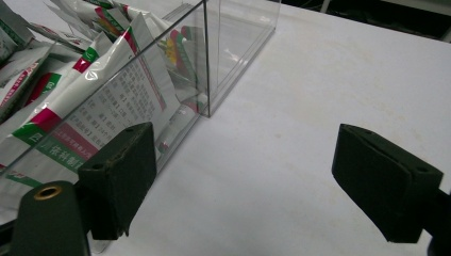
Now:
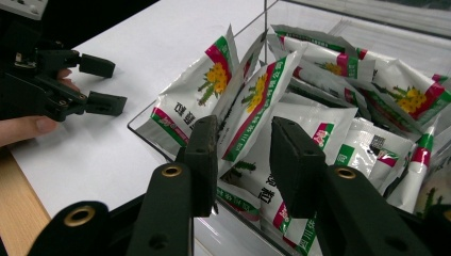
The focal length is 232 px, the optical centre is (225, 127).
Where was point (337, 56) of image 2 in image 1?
[95, 8]
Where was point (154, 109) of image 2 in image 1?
out of view
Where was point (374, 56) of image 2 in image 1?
[134, 9]
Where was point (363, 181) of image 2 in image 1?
on the gripper
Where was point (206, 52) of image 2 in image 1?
out of view
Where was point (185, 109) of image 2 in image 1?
out of view
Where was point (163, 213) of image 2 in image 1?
on the gripper
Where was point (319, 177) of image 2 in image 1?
on the gripper
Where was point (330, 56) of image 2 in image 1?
[91, 9]
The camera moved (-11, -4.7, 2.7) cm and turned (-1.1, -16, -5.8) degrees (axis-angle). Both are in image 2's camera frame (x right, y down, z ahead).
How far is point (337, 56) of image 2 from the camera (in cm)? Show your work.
Match in image 1: (95, 8)
Lens distortion: small
Without the rotation = (95, 8) rotated by (1.1, 16, 5.8) degrees = (181, 6)
Parallax in x = 181 - 337 = -156 px
Pixels from centre = 181 - 225 = -44 px
Depth = (focal length * move right - pixels from centre * move ahead) / parallax = (232 * (-11) - (-44) * 2.7) / (-156) = (-2552 - (-118.8)) / (-156) = -2433.2 / (-156) = 15.6 cm
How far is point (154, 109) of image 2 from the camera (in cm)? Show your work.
Match in image 1: out of view, so can't triangulate
Estimated depth: about 12.6 cm
